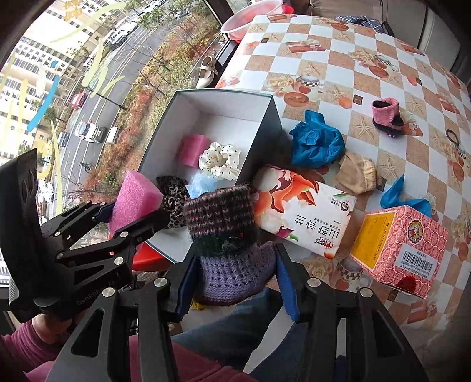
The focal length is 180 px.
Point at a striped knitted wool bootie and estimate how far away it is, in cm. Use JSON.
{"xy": [226, 234], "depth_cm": 9.1}
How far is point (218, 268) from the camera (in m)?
0.092
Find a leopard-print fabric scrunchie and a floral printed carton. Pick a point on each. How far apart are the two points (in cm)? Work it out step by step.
Leopard-print fabric scrunchie: at (173, 197), depth ≈ 33.5 cm
Floral printed carton: at (303, 212), depth ≈ 23.0 cm
Gap across the image ≈ 21.1 cm
Depth gap = 33.5 - 23.0 = 10.5 cm
Distance = √(gap across the image² + depth gap²) = √(21.1² + 10.5²) = 23.6 cm
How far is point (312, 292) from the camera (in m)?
0.067
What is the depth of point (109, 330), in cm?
3.9
